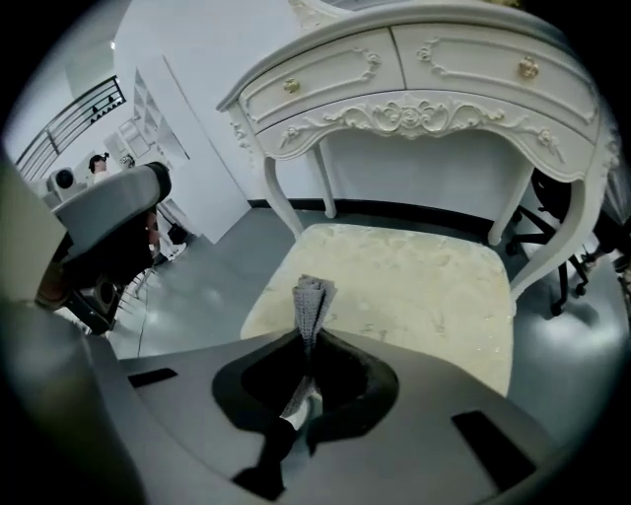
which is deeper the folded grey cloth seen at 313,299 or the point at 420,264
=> the point at 420,264
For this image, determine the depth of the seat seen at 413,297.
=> 14.1 centimetres
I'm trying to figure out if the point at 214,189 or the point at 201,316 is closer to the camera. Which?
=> the point at 201,316
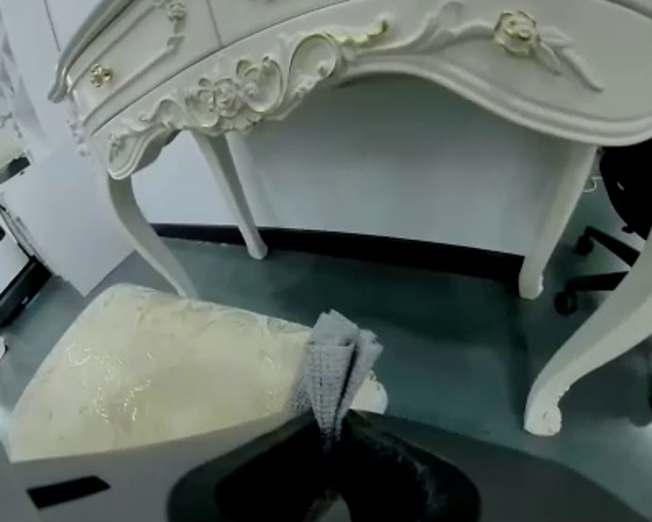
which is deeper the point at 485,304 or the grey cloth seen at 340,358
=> the point at 485,304
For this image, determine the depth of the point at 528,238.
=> 56.9 centimetres
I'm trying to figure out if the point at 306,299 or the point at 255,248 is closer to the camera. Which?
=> the point at 306,299
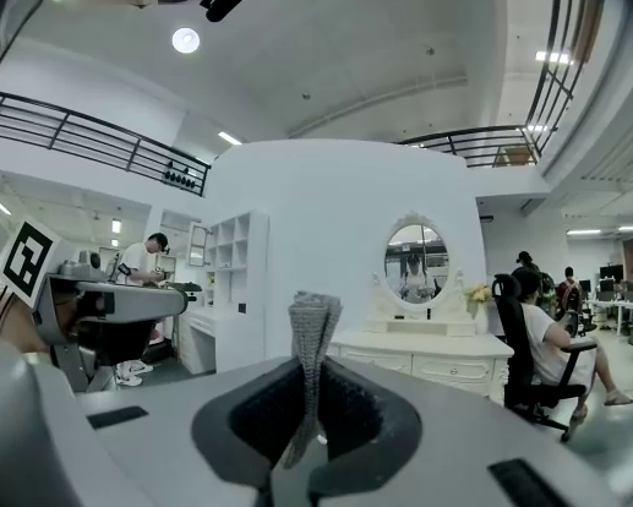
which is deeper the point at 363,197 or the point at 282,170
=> the point at 282,170
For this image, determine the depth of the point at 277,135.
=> 546.0 centimetres
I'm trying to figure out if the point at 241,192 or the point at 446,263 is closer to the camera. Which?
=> the point at 446,263
